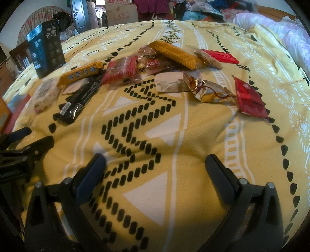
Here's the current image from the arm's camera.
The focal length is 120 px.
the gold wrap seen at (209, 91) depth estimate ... 12 centimeters.
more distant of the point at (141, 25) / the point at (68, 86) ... The point at (141, 25).
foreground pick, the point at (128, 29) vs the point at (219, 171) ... The point at (219, 171).
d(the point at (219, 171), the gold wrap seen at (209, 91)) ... 9 centimeters.
